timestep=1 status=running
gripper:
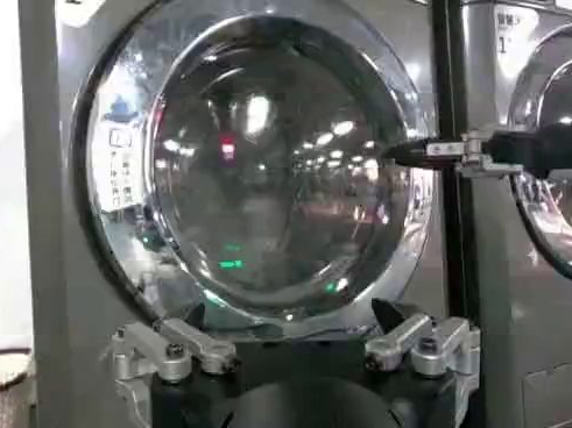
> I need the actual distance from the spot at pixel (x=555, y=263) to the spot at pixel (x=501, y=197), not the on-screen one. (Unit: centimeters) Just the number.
14.3
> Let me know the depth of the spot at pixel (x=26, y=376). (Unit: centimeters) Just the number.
61.1
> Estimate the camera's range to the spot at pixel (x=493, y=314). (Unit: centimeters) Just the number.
57.2
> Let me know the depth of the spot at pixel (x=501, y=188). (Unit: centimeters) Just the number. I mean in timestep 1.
58.5
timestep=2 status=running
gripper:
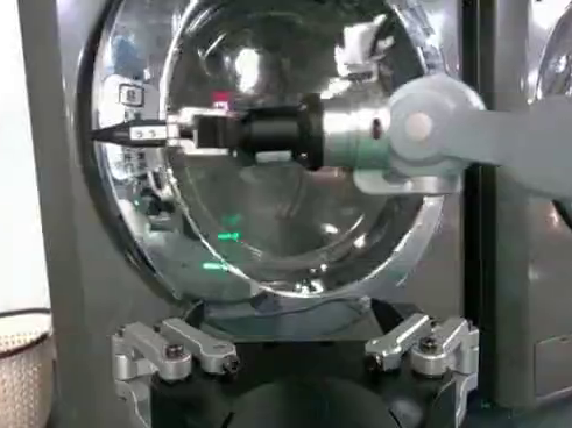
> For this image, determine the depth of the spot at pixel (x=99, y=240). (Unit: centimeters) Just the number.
44.1
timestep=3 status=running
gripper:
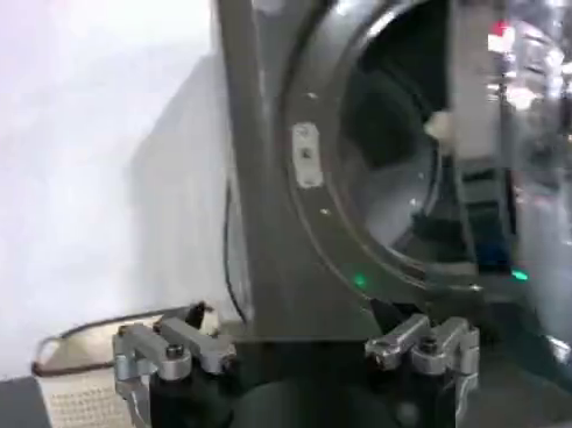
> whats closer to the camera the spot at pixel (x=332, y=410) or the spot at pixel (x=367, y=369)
spot at pixel (x=332, y=410)
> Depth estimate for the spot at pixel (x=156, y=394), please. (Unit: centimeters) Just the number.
12.2
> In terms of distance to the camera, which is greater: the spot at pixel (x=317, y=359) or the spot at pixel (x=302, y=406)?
spot at pixel (x=317, y=359)
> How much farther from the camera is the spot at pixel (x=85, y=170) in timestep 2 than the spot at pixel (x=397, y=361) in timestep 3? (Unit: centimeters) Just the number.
29.5
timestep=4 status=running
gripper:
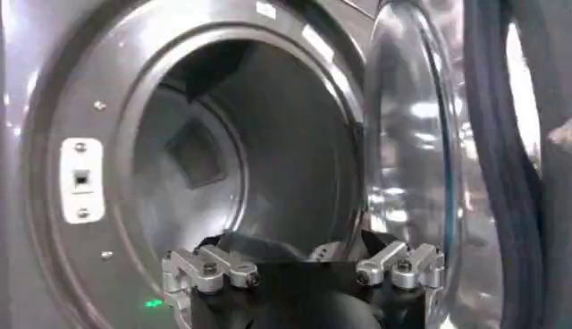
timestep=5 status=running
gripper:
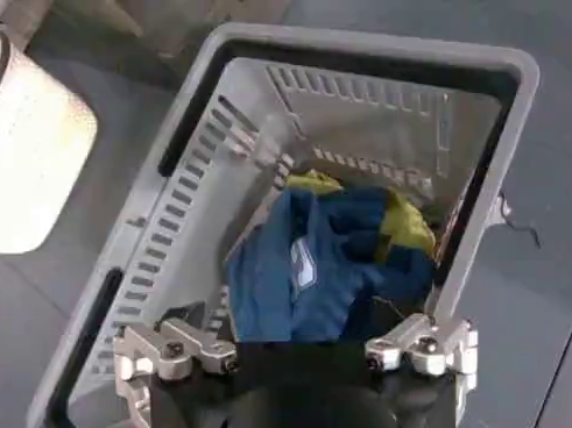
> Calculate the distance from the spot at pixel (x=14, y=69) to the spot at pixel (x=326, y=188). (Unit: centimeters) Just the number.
48.4
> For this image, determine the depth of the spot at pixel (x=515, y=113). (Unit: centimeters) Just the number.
21.6
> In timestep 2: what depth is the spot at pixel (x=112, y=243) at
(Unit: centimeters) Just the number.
44.5
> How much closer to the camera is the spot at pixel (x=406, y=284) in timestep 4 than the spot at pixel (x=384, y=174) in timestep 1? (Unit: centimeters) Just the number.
37.1
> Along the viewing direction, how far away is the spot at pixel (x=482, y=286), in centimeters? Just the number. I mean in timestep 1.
57.0
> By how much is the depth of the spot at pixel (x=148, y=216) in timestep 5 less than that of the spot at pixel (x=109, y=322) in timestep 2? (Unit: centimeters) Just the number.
10.9
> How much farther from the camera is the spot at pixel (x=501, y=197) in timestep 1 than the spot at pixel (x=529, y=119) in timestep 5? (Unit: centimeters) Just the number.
19.3
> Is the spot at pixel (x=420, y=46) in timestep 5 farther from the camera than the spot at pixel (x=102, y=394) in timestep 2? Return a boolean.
False
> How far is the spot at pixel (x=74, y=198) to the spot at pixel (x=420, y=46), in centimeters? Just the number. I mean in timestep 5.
62.4
